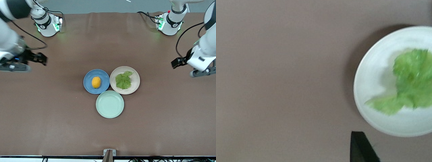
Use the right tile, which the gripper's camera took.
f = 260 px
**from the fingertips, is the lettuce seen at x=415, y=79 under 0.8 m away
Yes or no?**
Yes

